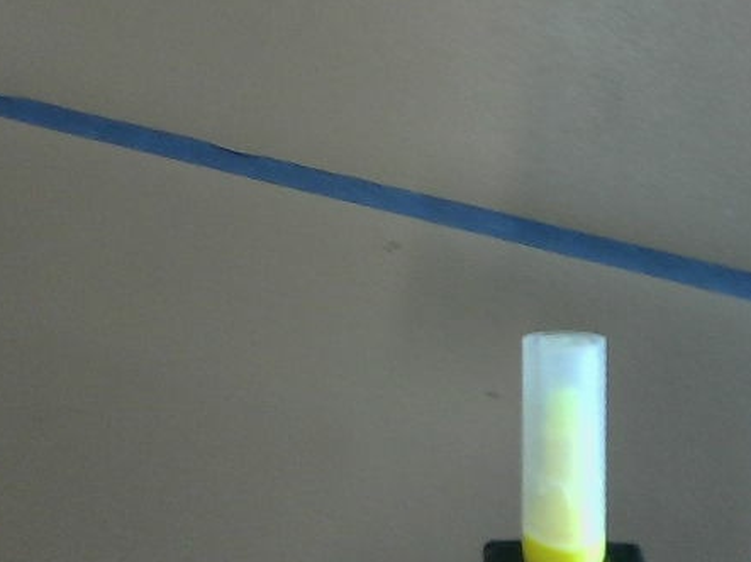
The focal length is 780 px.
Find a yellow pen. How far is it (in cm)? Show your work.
Position in the image: (561, 361)
Edges: (522, 454), (604, 454)
Apparent size = 604 - 522 = 82 px
Actual size: about 1.5 cm
Depth = focal length * actual size / apparent size = 780 * 1.5 / 82 = 14.3 cm
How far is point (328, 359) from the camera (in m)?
0.308
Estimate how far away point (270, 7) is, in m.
0.356
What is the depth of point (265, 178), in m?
0.330
